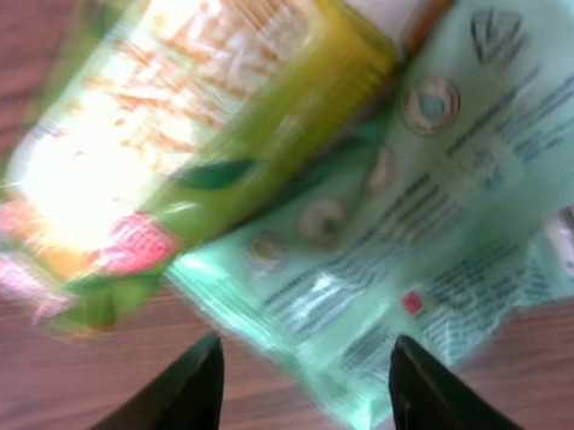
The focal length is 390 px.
The spot at pixel (x=34, y=403) appears at a camera distance of 19.4cm.
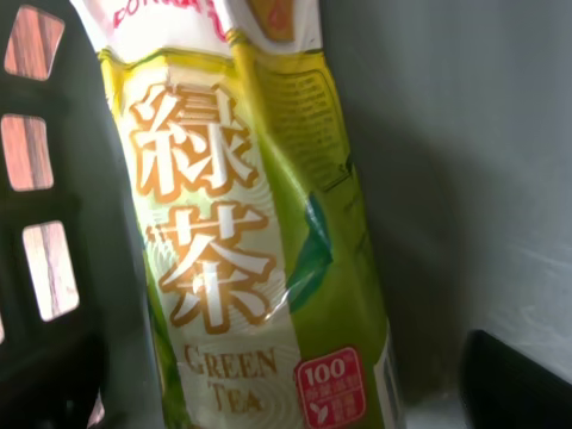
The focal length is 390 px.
The spot at pixel (x=493, y=384) appears at a camera distance of 7.3cm.
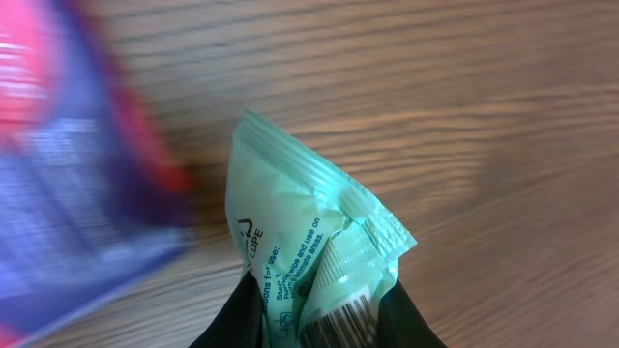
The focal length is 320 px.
The spot at pixel (x=99, y=138) appears at a camera distance of 10.3cm.
